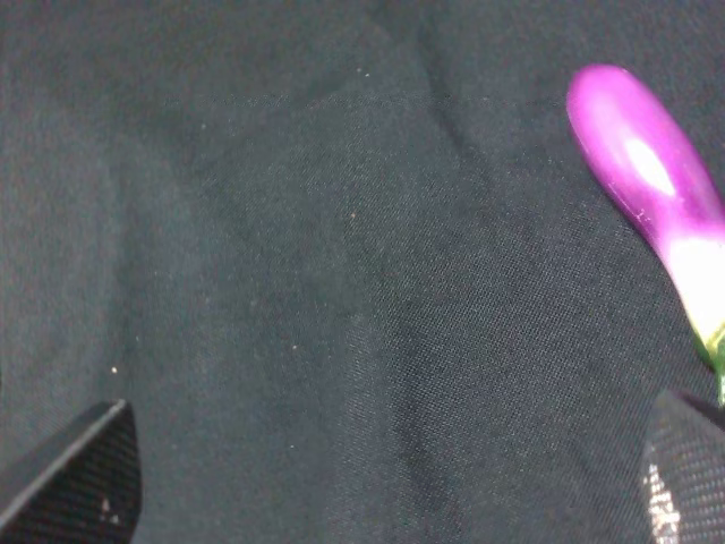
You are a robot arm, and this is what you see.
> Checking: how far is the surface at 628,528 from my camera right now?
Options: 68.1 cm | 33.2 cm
33.2 cm
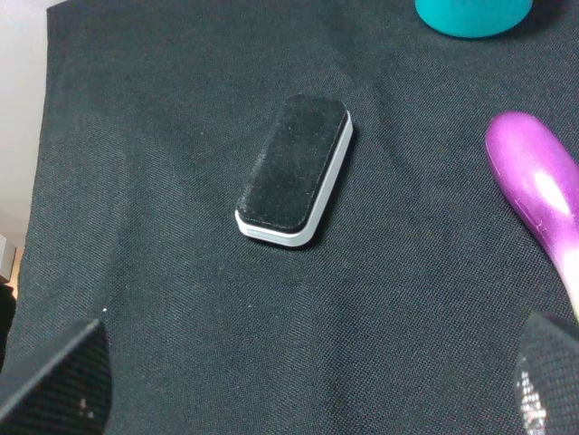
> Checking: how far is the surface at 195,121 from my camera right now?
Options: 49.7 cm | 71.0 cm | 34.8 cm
49.7 cm
